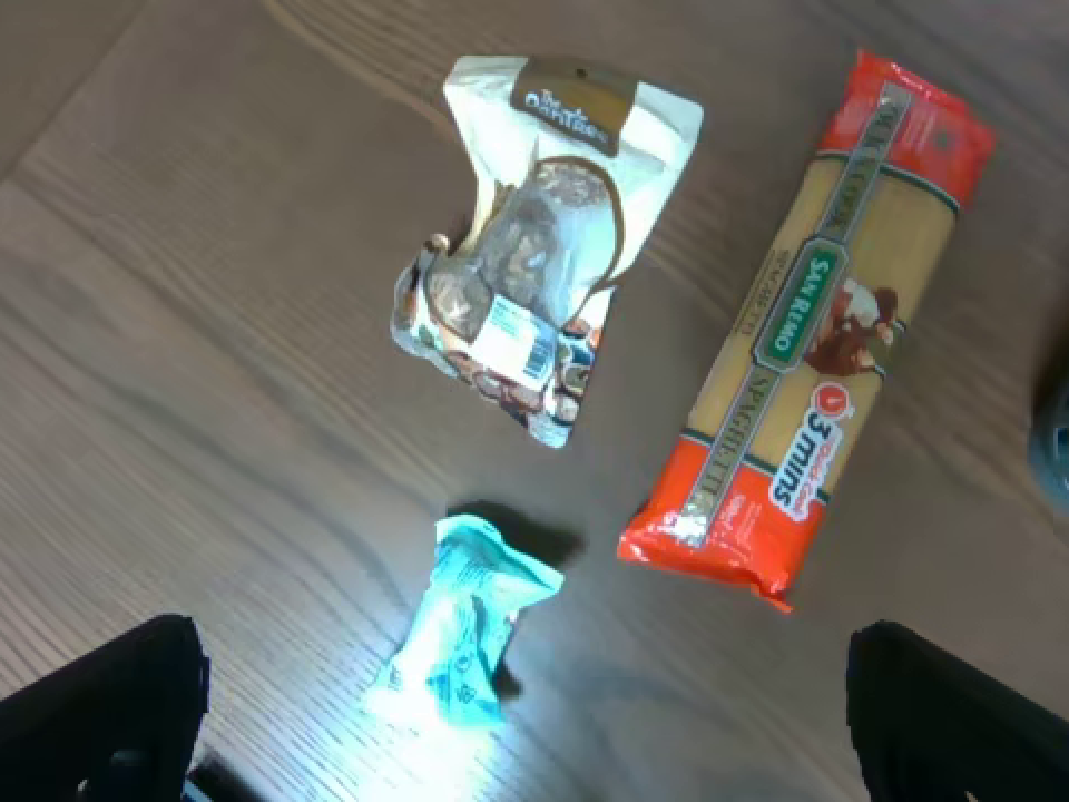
the spaghetti packet at (724, 524) len ... 30.4 cm
the spaghetti packet at (724, 524) width (real) ... 8.3 cm
point-to-point distance the teal packet at (433, 689)–the spaghetti packet at (724, 524) ... 17.5 cm
measured depth of the teal packet at (433, 689) ... 37.5 cm
